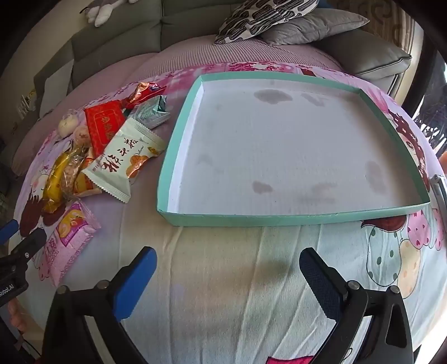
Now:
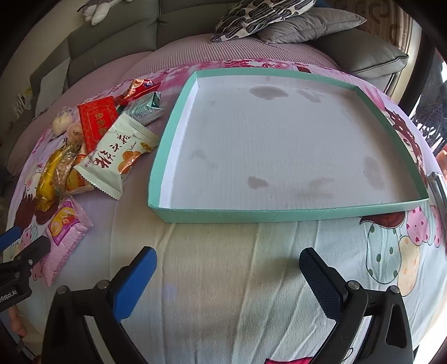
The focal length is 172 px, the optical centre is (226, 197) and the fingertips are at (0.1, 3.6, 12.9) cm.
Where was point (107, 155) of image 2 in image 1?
[115, 159]
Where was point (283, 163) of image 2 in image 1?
[287, 168]
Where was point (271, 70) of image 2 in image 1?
[275, 74]
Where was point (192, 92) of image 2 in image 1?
[197, 96]
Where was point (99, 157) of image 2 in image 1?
[107, 161]
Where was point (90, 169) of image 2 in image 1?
[99, 173]
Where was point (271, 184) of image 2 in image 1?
[276, 189]
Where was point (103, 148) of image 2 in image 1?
[111, 152]
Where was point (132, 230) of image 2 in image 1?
[141, 233]
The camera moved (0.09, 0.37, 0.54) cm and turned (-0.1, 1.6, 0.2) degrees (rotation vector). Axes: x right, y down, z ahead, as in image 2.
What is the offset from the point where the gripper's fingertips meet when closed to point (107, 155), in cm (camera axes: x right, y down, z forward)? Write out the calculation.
Match in image 1: (115, 159)
Lens distortion: too large to triangulate
Depth ~ 14.2 cm
Right of the camera ~ -12.3 cm
Down from the camera ~ -4.4 cm
From the fingertips = (right, down, depth) - fingertips = (-12.3, -4.4, 14.2) - (0.1, 3.6, 12.9) = (-12.4, -8.0, 1.3) cm
Between the fingers? no
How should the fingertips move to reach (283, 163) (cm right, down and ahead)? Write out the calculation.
Match in image 1: (287, 168)
Lens distortion: small
With the camera's turn undone = (287, 168) rotated by (0.1, -1.6, -0.2) degrees = (282, 168)
Disparity in y = 168 - 163 = 5 px, too small to triangulate
Depth ~ 15.1 cm
Right of the camera ~ 5.3 cm
Down from the camera ~ -3.1 cm
From the fingertips = (right, down, depth) - fingertips = (5.3, -3.1, 15.1) - (0.1, 3.6, 12.9) = (5.2, -6.7, 2.2) cm
Between the fingers? no
